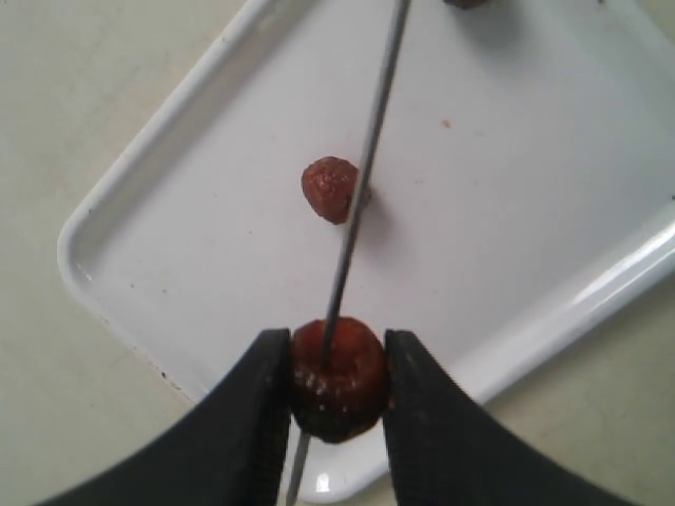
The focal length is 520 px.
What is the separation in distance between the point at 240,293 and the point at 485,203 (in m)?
0.118

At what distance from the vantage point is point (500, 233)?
0.217m

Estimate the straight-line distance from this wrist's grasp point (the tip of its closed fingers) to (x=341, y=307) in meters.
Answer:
0.117

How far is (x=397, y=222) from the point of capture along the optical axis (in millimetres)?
223

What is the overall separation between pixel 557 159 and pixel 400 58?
0.074m

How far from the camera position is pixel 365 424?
103 millimetres

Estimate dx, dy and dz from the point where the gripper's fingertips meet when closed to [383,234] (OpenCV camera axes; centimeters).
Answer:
(1.9, -3.0, 10.6)

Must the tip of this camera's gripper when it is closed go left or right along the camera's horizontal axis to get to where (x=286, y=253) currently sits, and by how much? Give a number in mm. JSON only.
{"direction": "left", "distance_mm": 24}

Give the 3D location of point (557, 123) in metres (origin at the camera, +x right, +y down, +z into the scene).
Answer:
(0.086, -0.041, 0.203)

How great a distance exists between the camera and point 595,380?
8.80 inches

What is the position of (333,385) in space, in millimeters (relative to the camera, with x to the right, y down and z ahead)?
(0, 30, 101)

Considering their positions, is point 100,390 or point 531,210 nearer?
point 531,210

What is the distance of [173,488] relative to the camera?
6.2 centimetres

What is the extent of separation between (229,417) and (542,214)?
0.170m

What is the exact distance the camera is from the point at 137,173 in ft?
0.773

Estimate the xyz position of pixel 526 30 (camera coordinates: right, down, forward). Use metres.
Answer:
(0.072, -0.075, 0.196)

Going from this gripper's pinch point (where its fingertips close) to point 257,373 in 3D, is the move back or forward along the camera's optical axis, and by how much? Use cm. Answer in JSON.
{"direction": "back", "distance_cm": 2.5}

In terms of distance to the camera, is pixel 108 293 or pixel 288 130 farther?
pixel 108 293

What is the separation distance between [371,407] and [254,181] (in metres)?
0.145

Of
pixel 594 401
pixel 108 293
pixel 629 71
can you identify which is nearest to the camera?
pixel 629 71

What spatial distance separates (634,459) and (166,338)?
0.725ft

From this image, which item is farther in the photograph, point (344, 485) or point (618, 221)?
point (344, 485)

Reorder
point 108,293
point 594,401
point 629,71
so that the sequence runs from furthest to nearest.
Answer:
point 108,293 > point 594,401 > point 629,71

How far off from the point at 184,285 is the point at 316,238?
70 millimetres

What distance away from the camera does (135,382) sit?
27.0 cm

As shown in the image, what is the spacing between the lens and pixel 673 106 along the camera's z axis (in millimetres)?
195

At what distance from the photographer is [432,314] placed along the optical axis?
0.231 metres
